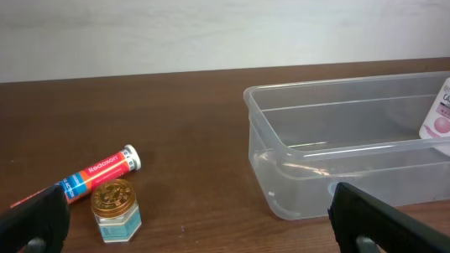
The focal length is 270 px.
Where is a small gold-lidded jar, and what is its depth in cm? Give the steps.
Location: (114, 205)
Edge pixels: (96, 218), (136, 205)
Apparent size = √((136 − 96)² + (218 − 205)²) = 42 px
True size ≈ 3.7 cm
Depth = focal length × true size / apparent size = 270 × 3.7 / 42 = 23.8 cm
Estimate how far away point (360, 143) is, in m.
0.386
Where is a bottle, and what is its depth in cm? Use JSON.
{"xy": [447, 123], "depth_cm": 34.0}
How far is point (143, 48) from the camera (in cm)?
59.0
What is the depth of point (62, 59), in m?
0.582
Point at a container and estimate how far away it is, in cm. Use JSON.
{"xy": [334, 127], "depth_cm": 37.5}
